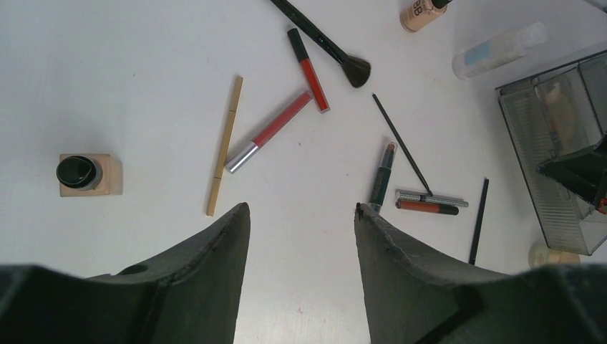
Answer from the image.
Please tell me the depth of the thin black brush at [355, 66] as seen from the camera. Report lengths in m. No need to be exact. 0.38
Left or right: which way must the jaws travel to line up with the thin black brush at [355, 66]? right
